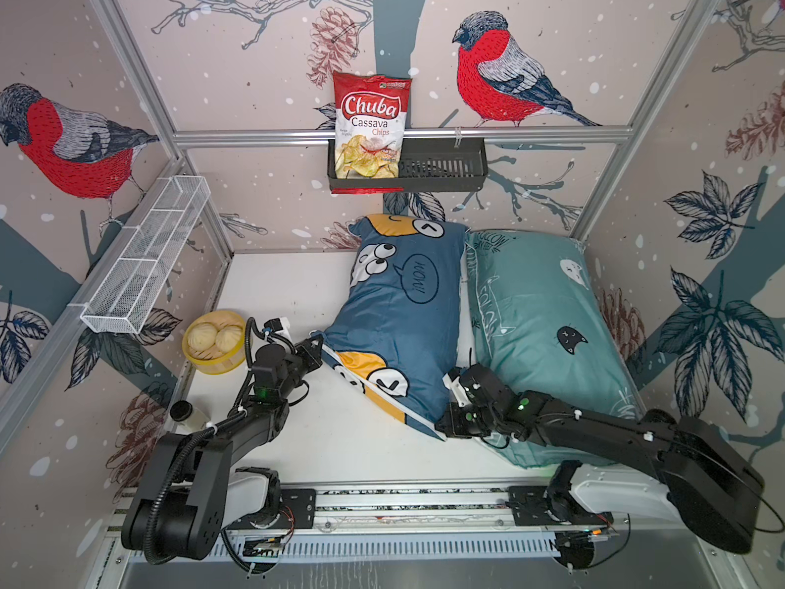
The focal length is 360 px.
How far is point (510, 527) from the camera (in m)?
0.726
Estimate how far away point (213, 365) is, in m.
0.931
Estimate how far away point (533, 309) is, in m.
0.890
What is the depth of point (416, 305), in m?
0.901
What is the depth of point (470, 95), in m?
0.909
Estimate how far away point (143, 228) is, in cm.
79.3
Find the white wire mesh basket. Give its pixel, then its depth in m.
(124, 302), 0.710 m
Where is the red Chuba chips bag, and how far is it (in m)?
(371, 111), 0.845 m
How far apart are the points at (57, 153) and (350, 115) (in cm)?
56.9
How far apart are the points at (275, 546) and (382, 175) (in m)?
0.833
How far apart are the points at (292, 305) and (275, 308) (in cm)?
5.1
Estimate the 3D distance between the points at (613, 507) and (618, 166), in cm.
85.1
